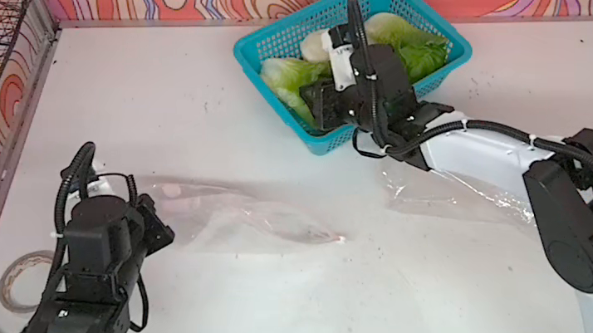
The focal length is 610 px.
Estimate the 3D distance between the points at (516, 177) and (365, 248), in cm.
38.5
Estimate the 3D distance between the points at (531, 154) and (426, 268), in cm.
38.2
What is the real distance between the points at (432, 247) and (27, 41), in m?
0.859
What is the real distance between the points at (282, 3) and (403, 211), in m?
0.503
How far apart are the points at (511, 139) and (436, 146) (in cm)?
9.3
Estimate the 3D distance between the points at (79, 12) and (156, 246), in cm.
66.1
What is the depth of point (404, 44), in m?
1.030
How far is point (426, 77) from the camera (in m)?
1.004
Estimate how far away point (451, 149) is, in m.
0.684
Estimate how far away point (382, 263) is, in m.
0.911
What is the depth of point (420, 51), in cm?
103.6
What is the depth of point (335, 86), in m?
0.871
